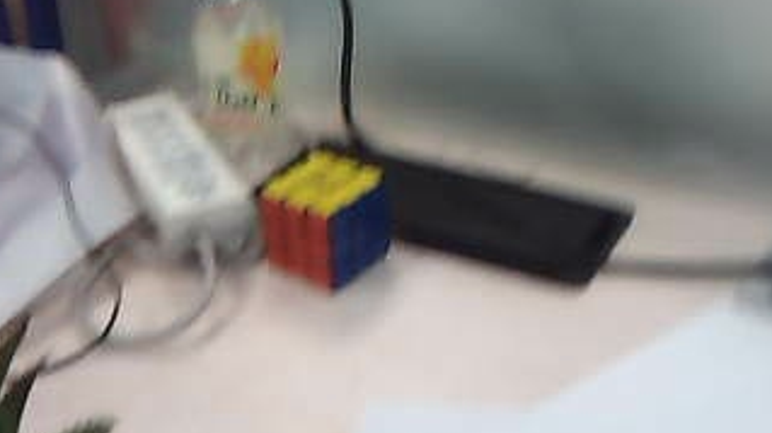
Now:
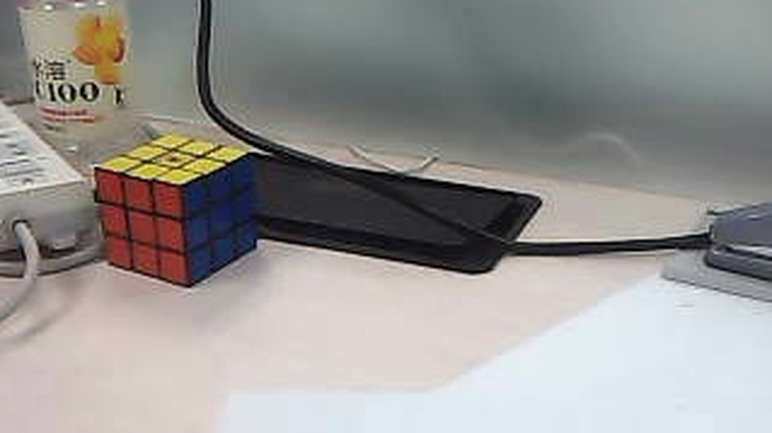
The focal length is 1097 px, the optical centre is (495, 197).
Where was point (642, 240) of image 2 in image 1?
[721, 262]
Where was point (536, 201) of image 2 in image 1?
[628, 218]
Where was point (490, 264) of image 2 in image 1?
[586, 277]
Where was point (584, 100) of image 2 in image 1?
[678, 118]
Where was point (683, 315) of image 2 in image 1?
[748, 342]
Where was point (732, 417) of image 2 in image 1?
out of view
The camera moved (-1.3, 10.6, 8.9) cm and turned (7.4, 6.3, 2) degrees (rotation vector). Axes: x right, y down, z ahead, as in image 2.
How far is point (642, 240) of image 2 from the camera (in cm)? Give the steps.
In image 1: (721, 262)
Lens distortion: small
Without the rotation = (721, 262) rotated by (-7.4, -6.3, -2) degrees = (605, 398)
Parallax in y = 398 - 240 = 158 px
Pixels from centre = 398 - 197 = 201 px
Depth = (focal length * move down - pixels from centre * move ahead) / parallax = (1097 * 10.6 - 201 * 8.9) / 158 = (11628.2 - 1788.9) / 158 = 9839.3 / 158 = 62.3 cm
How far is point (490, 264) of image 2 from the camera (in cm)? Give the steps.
In image 1: (586, 277)
Lens distortion: small
Without the rotation = (586, 277) rotated by (-7.4, -6.3, -2) degrees = (471, 420)
Parallax in y = 420 - 264 = 156 px
Pixels from centre = 420 - 197 = 223 px
Depth = (focal length * move down - pixels from centre * move ahead) / parallax = (1097 * 10.6 - 223 * 8.9) / 156 = (11628.2 - 1984.7) / 156 = 9643.5 / 156 = 61.8 cm
